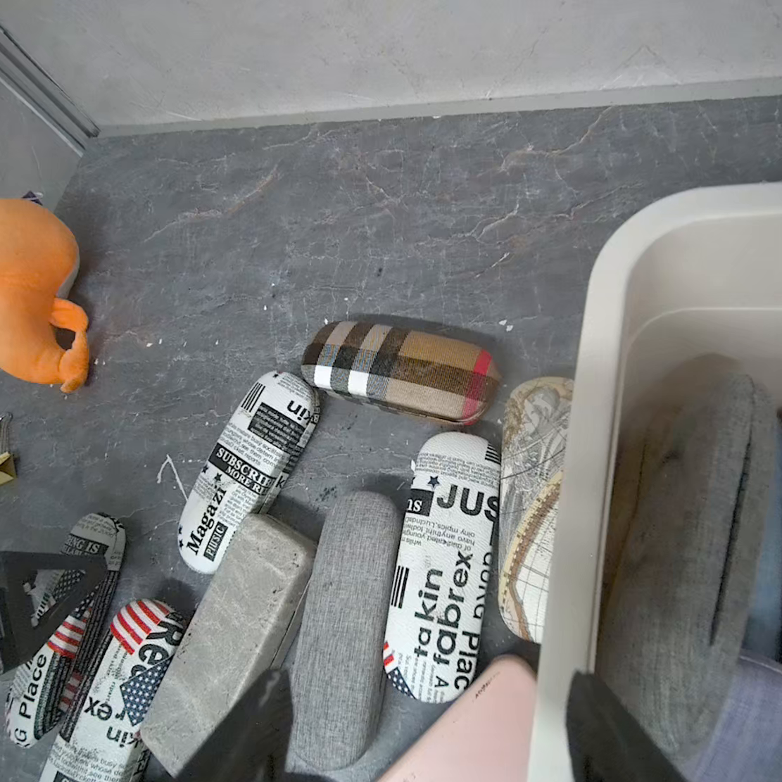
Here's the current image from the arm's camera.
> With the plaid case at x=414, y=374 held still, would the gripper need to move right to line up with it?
nope
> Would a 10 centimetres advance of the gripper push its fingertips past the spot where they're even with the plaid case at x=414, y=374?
nope
